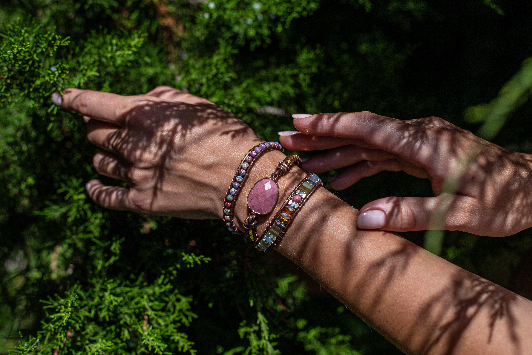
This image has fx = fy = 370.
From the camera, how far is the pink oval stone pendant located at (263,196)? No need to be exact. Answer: 10 in.
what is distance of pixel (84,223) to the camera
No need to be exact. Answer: 13 in.
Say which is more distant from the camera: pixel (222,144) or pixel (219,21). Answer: Pixel (219,21).
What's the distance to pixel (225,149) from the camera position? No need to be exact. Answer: 11 in.
